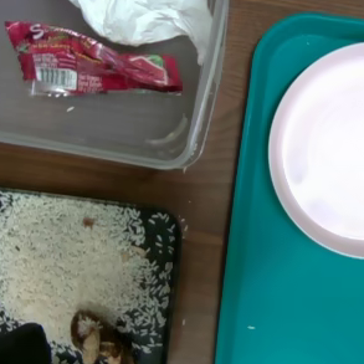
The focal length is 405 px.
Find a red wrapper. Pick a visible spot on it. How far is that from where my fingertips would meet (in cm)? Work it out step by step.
Where the fingertips would meet: at (238, 346), depth ≈ 9.5 cm
Red wrapper: at (93, 60), depth ≈ 32.6 cm
Ahead = object depth - fingertip depth = 32.6 - 9.5 = 23.1 cm
Right of the fingertips ≈ -12.0 cm
Down from the fingertips ≈ -15.0 cm
Straight-line distance = √(ahead² + right² + down²) = √(23.1² + (-12.0)² + (-15.0)²) = 30.0 cm
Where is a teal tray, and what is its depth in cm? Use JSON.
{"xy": [342, 327], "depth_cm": 38.0}
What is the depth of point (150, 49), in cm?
34.9
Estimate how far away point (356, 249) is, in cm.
36.5
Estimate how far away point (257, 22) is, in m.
0.360
